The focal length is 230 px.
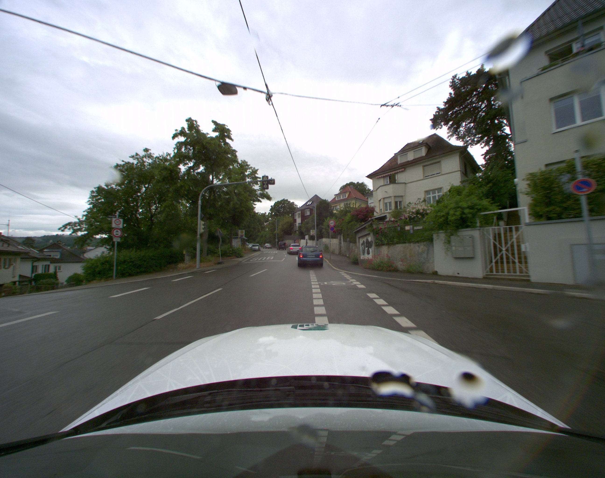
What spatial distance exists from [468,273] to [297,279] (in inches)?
273

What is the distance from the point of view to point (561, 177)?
25.8ft

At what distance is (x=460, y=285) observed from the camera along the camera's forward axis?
24.7 ft

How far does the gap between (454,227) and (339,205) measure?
153 feet

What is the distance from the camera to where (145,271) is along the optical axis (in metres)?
16.7

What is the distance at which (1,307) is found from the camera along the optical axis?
6.86 metres

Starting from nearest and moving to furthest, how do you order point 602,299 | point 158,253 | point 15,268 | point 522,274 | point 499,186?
point 602,299
point 522,274
point 499,186
point 158,253
point 15,268

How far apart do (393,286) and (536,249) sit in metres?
5.04

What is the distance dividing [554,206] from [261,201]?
2393cm

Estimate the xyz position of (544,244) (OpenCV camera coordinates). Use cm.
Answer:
(798, 23, 759)

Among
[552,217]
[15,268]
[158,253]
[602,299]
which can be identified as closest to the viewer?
[602,299]

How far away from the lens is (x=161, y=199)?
63.6 ft

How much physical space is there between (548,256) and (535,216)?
1.63 metres

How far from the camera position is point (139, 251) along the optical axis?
18.2m

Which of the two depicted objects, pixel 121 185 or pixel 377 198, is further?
pixel 377 198

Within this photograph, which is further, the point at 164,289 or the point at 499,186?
the point at 499,186

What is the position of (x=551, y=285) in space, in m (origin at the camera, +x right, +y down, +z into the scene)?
(7.25, 1.40, 6.70)

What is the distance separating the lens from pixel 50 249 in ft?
151

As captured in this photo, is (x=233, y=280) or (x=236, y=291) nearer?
(x=236, y=291)

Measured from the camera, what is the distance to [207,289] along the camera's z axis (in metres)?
7.56

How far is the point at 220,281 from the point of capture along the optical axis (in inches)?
362

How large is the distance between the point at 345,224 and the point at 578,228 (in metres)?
17.4

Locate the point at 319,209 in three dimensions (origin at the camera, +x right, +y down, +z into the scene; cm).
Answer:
(229, -497, 4036)
